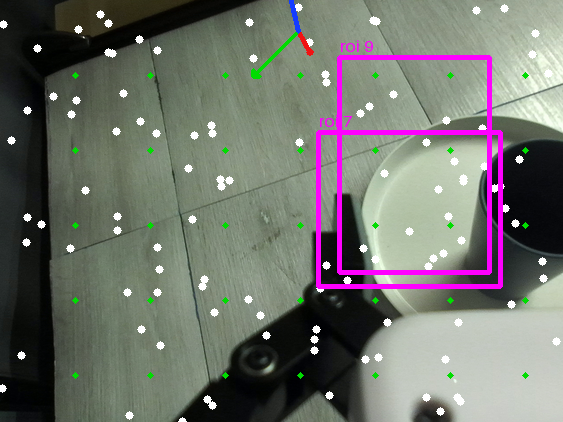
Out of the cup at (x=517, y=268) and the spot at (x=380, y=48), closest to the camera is the cup at (x=517, y=268).
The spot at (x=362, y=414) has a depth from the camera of seven centimetres.
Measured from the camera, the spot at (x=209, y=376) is forty-three centimetres away.
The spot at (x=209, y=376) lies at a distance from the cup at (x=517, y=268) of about twenty-nine centimetres.
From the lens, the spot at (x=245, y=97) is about fifty-eight centimetres away.
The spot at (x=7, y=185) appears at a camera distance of fifty-nine centimetres.
